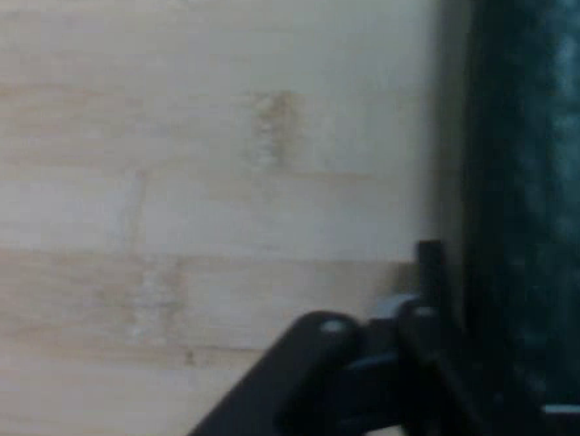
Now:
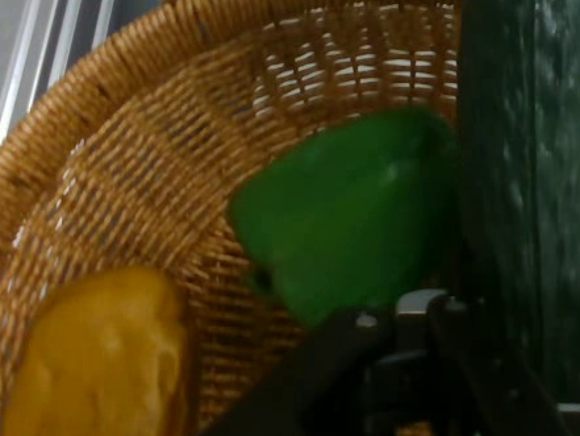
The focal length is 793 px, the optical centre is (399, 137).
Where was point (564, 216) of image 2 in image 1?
moved
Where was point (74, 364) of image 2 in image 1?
out of view
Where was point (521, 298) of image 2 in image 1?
moved
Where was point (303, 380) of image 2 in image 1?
on the gripper
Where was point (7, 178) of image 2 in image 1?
out of view
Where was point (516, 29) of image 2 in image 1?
moved
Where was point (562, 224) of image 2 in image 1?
moved
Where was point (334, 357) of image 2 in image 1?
on the gripper
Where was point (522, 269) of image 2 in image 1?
moved
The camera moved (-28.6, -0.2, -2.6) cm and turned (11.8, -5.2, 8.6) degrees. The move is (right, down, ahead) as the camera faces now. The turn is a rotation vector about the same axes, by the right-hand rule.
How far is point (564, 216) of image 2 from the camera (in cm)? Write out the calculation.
Match in image 1: it moved, so can't triangulate
Depth by eye: about 14.8 cm
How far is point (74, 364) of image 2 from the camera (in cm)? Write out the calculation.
Match in image 1: out of view, so can't triangulate
Depth by eye: about 24.1 cm
